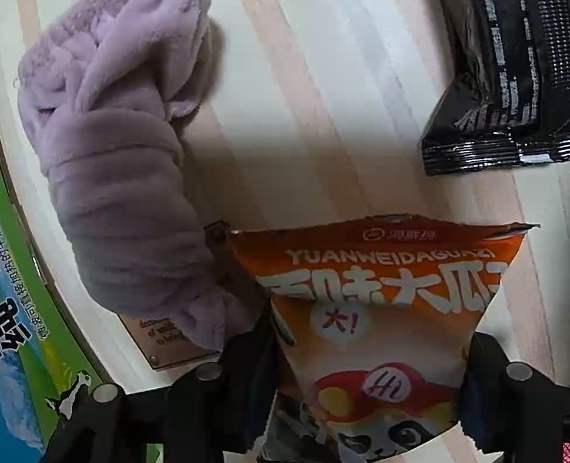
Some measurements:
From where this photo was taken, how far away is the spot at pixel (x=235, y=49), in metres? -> It's about 0.080 metres away.
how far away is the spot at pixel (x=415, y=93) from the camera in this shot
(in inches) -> Maybe 2.9 inches.
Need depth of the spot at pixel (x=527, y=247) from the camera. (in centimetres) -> Approximately 8.0 centimetres.
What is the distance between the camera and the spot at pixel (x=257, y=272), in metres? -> About 0.087 metres.
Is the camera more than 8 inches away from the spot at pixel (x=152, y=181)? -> No.
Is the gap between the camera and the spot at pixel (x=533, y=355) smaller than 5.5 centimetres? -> No.
